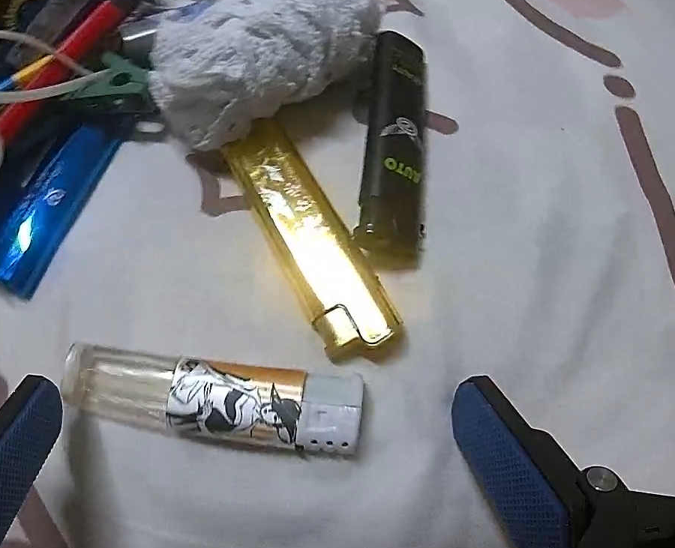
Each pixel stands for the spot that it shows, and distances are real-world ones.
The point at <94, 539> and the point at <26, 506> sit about two centimetres from each other.
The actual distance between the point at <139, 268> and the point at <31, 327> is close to four centimetres.
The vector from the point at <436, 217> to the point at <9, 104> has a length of fourteen centimetres.
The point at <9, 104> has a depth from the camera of twelve centimetres.
